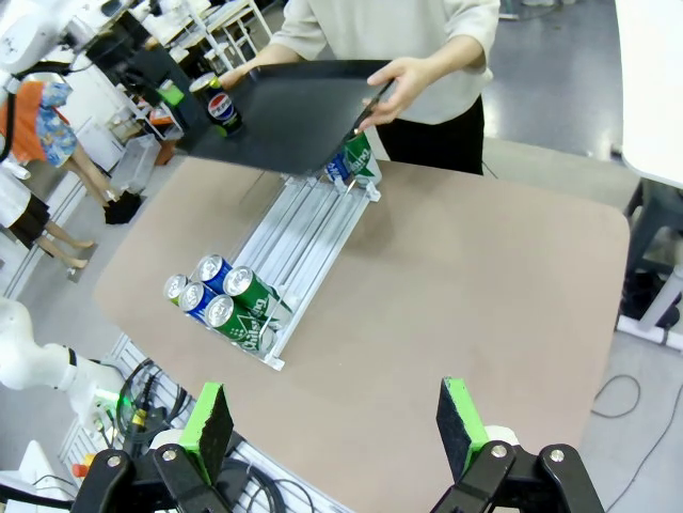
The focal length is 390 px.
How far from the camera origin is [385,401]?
53.5 centimetres

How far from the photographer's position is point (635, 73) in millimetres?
688

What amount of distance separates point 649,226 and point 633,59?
1.969 feet

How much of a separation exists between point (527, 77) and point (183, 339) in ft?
7.97

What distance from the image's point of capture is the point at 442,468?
45.6cm

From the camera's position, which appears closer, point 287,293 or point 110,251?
point 287,293

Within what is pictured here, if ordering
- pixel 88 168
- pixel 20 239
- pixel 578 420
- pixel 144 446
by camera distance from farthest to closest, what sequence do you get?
pixel 88 168 → pixel 20 239 → pixel 144 446 → pixel 578 420

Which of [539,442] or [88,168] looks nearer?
[539,442]

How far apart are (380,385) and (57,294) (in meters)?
3.45

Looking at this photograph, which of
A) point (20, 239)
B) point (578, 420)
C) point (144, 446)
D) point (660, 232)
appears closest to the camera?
point (578, 420)

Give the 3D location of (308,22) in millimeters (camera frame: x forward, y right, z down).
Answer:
(739, -73, -535)

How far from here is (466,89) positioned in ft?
2.50

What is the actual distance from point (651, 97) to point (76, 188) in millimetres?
4633

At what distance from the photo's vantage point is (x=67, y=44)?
0.39 metres

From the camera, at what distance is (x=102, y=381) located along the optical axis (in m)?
0.87

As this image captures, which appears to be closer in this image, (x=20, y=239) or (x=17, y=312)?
(x=17, y=312)

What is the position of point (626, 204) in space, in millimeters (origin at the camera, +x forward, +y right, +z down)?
(1432, 1308, -283)

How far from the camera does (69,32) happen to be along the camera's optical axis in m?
0.37

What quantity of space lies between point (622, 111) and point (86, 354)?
12.226ft

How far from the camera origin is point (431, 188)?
0.70 m

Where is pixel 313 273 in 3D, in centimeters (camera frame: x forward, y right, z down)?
(69.7, -5.2, 1.2)

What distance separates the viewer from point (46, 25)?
0.34m

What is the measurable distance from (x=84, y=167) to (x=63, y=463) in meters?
2.37
